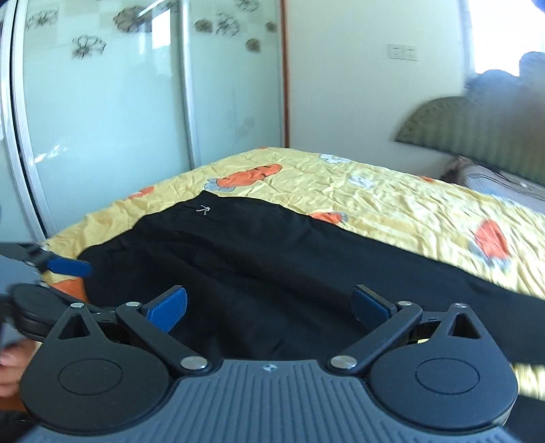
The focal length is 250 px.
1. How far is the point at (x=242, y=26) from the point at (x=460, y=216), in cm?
135.5 cm
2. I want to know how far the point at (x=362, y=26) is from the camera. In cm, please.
107.0 cm
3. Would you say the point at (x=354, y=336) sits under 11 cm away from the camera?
no
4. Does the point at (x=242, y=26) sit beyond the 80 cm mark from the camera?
yes
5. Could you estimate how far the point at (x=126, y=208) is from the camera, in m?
0.495 m
